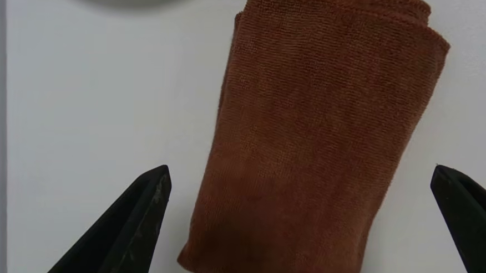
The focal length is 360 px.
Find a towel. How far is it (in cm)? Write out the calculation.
Location: (309, 160)
Edges: (218, 107), (393, 176)
Span in the image = √((393 - 218)² + (176 - 107)²) = 188 px
Physical span ≈ 9.3 cm
Distance from the camera = focal length × physical span / span in the image = 360 × 9.3 / 188 = 17.8 cm
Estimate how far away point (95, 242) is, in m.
0.085
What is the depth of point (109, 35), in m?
0.231
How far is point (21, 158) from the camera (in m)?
0.275
